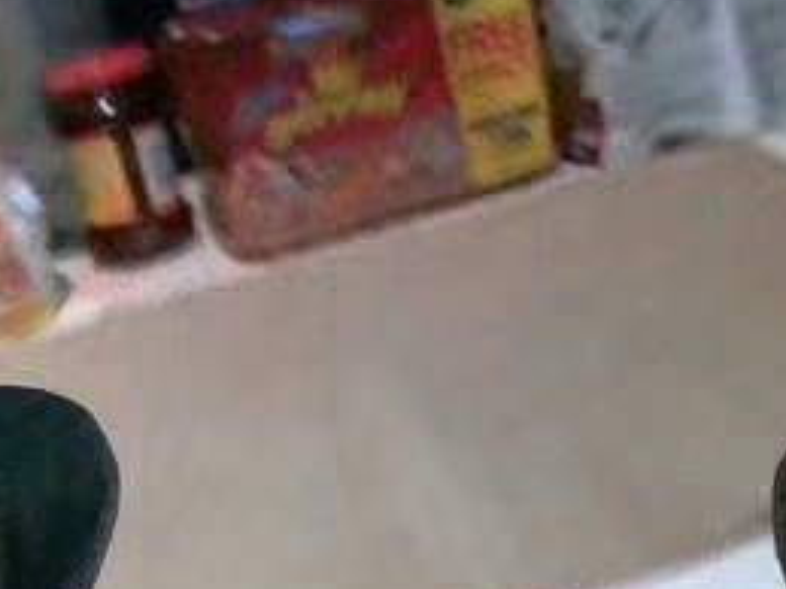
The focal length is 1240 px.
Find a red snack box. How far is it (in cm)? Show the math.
Pixel: (359, 101)
Edge pixels: (193, 148), (538, 42)
Span in the image = sqrt((538 - 193)^2 + (148 - 42)^2) = 361 px
Physical span ≈ 17.6 cm
Depth = focal length * physical span / span in the image = 1240 * 17.6 / 361 = 60.5 cm
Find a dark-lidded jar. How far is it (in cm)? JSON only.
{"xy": [113, 150], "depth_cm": 62.9}
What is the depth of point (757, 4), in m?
0.59
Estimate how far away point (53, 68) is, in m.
0.64
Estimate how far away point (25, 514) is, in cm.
8.2
